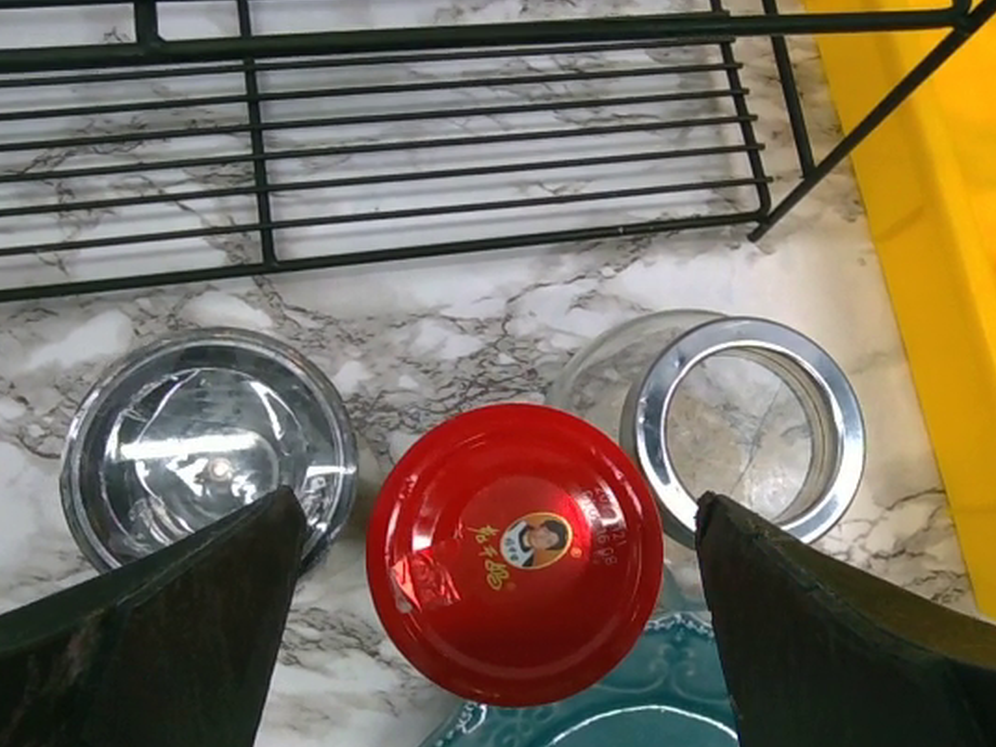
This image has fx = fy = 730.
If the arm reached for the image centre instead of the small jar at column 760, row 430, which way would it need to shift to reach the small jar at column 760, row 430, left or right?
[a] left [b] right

b

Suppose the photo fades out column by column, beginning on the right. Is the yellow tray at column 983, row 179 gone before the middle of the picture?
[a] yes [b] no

a

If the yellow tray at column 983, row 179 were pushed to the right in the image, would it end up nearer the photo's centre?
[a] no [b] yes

a

